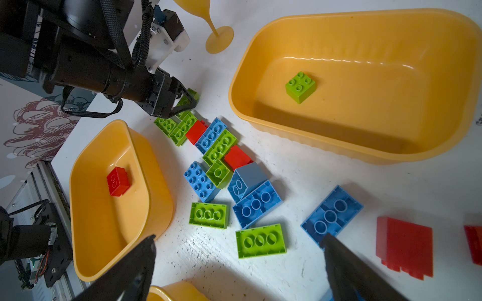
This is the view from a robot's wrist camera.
On which side should I place a label so it stays clear of the blue lego at x=340, y=207, left or right? Answer in JSON.
Answer: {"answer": "left"}
If the blue lego at x=340, y=207 and the blue brick at x=253, y=207 were accidentally swapped, on which side of the blue brick at x=253, y=207 would the blue lego at x=340, y=207 then be, left or right? Answer in JSON.
Answer: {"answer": "left"}
